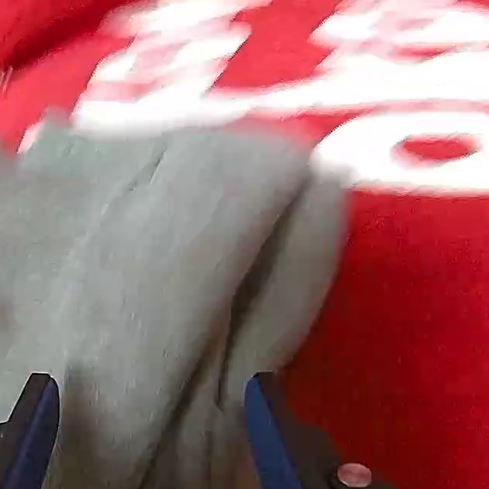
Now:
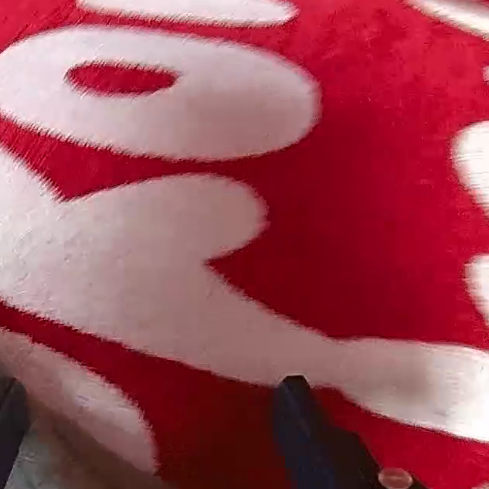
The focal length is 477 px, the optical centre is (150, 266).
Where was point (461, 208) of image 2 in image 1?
[299, 47]
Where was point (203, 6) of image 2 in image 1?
[182, 30]
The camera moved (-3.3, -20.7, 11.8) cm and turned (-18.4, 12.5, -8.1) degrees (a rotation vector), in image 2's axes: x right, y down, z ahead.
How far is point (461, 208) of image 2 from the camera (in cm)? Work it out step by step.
Match in image 1: (299, 47)
Lens distortion: too large to triangulate
Depth by eye ≈ 13.1 cm
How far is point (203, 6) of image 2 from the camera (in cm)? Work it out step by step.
Match in image 1: (182, 30)
Lens distortion: too large to triangulate
Depth by eye ≈ 18.2 cm
